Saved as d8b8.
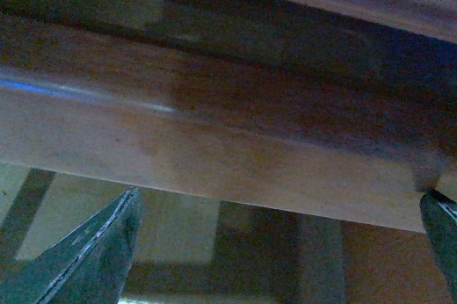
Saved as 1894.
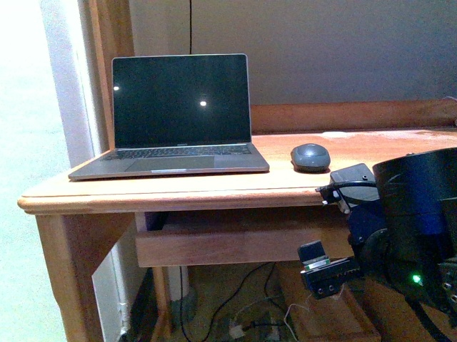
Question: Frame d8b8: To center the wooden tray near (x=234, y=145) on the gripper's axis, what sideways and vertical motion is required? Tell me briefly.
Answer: 12 millimetres left and 21 millimetres up, then it's aligned.

